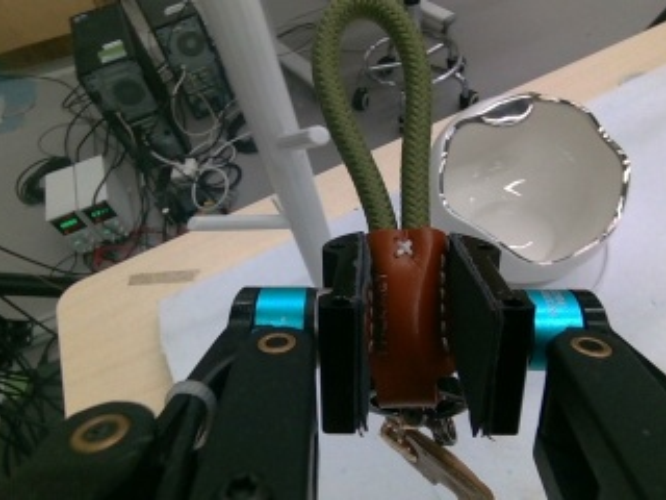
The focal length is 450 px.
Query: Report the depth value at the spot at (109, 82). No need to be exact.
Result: Around 1.3 m
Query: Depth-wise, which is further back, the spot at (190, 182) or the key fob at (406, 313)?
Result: The spot at (190, 182)
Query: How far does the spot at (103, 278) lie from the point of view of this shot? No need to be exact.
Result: Around 0.4 m
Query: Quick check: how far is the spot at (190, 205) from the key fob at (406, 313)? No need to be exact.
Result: Around 1.5 m
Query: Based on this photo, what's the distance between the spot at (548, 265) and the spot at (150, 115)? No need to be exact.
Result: Around 1.4 m
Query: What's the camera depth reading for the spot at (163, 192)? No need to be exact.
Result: Around 1.5 m
